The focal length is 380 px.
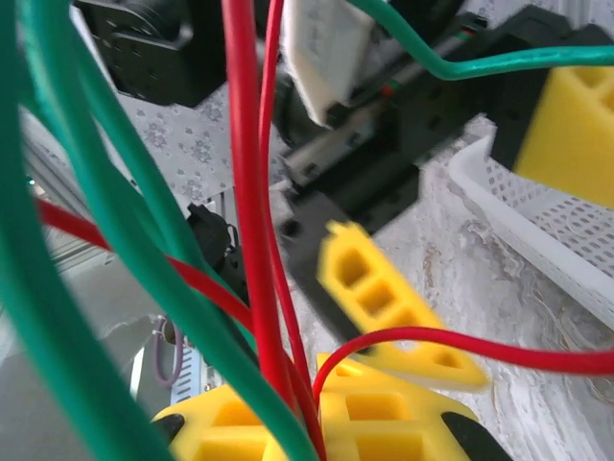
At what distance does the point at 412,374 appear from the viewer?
0.348 feet

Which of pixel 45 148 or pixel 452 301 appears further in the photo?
pixel 45 148

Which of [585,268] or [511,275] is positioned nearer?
[585,268]

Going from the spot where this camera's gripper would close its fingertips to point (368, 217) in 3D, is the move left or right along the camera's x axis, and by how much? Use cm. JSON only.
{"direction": "right", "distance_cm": 2.5}

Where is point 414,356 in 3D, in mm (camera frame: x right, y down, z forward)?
(31, 36, 107)

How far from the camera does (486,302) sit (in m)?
0.385

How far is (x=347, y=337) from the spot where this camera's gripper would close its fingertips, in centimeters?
1.8

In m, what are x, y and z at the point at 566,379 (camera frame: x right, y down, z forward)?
(0.215, 0.124, 0.309)

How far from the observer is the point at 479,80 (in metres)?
0.145

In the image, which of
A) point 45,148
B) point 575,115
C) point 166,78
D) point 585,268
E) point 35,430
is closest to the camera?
point 575,115

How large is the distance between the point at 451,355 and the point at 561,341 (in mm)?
297

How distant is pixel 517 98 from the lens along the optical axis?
0.482ft

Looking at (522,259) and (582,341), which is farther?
(522,259)

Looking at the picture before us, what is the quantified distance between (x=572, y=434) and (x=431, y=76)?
301mm

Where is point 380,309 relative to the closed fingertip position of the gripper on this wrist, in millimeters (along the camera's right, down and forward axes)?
(21, -11, 22)

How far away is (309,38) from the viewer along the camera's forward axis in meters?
0.114

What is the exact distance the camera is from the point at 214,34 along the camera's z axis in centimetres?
19.2

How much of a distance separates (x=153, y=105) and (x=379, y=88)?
0.607 m

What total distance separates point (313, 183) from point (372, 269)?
0.046 meters

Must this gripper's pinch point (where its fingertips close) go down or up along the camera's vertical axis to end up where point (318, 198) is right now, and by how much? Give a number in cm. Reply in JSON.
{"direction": "up", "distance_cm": 4.6}

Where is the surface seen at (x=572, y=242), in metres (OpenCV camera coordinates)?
(0.278, 0.012, 0.391)

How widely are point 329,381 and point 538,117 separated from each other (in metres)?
0.133

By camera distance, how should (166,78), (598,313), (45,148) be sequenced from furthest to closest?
(45,148) > (598,313) > (166,78)

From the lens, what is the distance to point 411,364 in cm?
10.7

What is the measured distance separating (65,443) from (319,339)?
0.340 m

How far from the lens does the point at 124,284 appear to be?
66.0 cm

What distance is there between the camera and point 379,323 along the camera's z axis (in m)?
0.108
